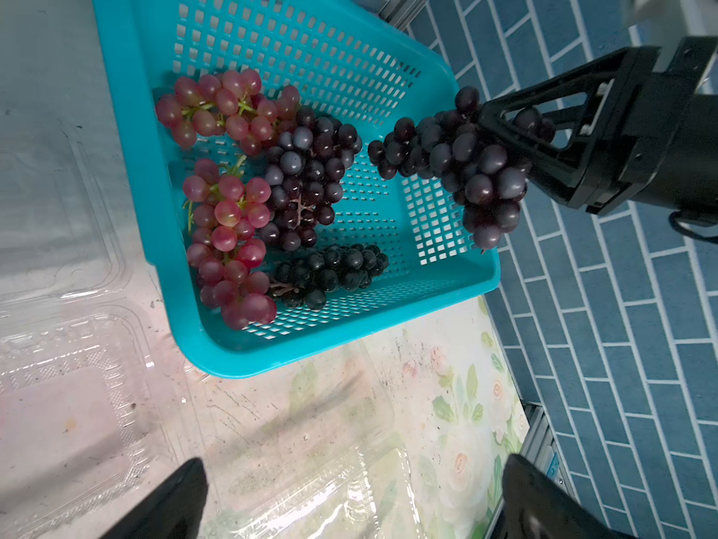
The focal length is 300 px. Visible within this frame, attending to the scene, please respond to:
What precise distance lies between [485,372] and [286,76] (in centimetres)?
48.3

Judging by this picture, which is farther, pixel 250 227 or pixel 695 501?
pixel 695 501

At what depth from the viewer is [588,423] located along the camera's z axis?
557 millimetres

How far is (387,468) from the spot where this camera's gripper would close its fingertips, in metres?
0.285

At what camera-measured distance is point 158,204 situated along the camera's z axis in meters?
0.147

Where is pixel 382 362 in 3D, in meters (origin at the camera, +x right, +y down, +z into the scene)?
(0.027, 0.105, 0.356)

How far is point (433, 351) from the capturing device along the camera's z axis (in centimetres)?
42.1

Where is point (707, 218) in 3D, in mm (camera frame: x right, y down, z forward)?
(184, -25, 163)

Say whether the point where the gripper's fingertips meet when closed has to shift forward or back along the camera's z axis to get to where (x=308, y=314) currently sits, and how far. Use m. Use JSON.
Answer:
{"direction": "forward", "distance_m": 0.139}

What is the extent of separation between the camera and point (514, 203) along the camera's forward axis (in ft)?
0.651

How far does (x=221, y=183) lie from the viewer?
0.226m

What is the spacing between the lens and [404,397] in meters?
0.367

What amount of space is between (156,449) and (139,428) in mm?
19

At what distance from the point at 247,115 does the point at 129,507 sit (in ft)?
0.965

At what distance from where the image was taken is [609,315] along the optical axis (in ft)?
1.572

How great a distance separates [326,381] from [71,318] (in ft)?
0.673

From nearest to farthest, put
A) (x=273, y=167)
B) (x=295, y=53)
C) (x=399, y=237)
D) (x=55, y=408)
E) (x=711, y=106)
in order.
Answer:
(x=711, y=106)
(x=55, y=408)
(x=273, y=167)
(x=295, y=53)
(x=399, y=237)

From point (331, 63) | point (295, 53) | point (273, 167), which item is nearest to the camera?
point (273, 167)

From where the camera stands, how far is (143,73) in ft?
0.510

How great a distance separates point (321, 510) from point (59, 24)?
42.1 cm

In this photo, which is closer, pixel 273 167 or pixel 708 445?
pixel 273 167

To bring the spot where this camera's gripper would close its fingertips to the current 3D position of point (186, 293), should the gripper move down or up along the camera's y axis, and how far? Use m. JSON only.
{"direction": "up", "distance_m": 0.045}

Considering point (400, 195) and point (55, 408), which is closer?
point (55, 408)

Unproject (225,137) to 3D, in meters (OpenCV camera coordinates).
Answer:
(-0.123, -0.113, 0.282)

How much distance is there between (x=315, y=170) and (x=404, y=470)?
1.074 ft

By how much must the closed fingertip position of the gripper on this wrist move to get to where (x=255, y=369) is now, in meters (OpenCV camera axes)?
(-0.055, -0.005, 0.067)

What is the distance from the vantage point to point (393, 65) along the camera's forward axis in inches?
13.33
